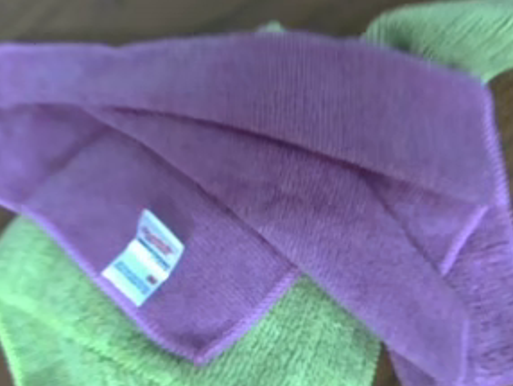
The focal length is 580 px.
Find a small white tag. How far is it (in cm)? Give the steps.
Pixel: (140, 266)
Endpoints: (122, 293), (166, 227)
Size in the image = √((166 - 122)² + (293 - 227)²) = 79 px
Actual size ≈ 3.1 cm
Depth = focal length × actual size / size in the image = 580 × 3.1 / 79 = 22.8 cm
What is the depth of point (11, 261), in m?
0.244
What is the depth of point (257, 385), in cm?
21.9
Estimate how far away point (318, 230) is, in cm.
22.8
